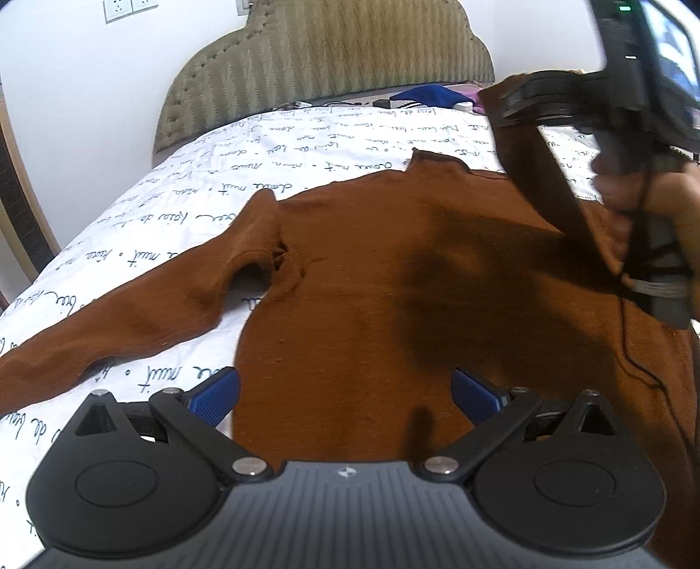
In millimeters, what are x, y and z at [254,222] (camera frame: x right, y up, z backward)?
(-79, 60, -274)

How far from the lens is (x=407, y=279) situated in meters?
0.252

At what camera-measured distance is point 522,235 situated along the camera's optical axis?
0.284 meters

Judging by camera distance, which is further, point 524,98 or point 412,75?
point 412,75

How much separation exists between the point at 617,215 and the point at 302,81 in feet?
3.799

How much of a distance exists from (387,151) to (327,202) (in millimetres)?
177

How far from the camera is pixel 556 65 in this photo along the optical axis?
1393 mm

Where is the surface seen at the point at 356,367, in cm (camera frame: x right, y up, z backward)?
(0.6, -4.6, -19.7)

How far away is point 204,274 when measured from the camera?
0.271m

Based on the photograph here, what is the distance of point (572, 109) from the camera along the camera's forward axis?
5.69 inches

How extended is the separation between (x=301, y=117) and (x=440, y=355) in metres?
0.577

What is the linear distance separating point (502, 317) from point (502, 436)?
16.8cm

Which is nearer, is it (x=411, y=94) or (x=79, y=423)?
(x=79, y=423)

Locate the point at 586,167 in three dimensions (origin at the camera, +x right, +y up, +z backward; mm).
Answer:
(424, 218, -434)

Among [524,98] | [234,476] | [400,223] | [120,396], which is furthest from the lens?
[400,223]

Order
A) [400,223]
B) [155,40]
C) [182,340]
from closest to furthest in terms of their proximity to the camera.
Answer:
1. [182,340]
2. [400,223]
3. [155,40]

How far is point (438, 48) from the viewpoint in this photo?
4.335 feet

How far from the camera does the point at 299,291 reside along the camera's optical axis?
0.252 meters

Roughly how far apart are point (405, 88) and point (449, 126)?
103.0 centimetres

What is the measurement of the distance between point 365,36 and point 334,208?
3.967ft

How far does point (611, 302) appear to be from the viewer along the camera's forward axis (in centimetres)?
21.7

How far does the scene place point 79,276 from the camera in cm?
26.1

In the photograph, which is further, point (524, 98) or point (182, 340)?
point (182, 340)
